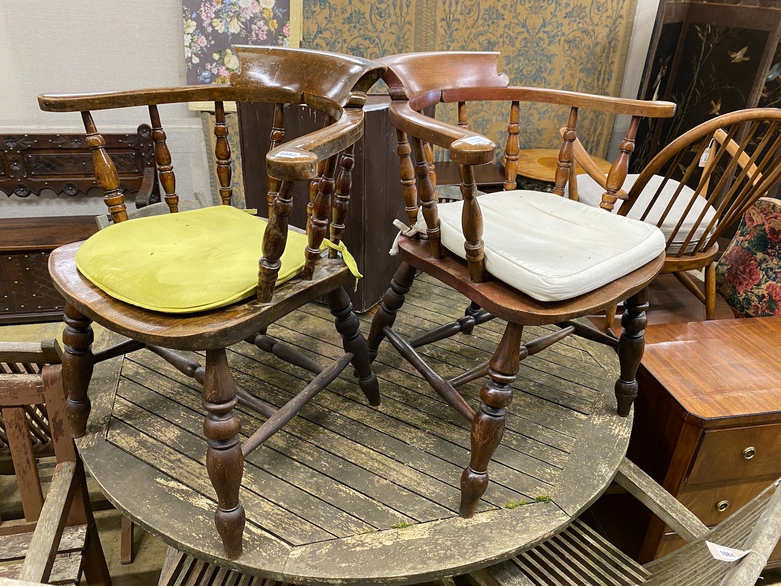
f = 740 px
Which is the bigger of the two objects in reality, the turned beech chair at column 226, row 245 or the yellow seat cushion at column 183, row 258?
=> the turned beech chair
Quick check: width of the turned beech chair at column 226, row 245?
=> 0.59 m
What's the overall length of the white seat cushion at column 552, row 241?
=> 0.41 m
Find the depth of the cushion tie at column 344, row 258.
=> 1.28 m
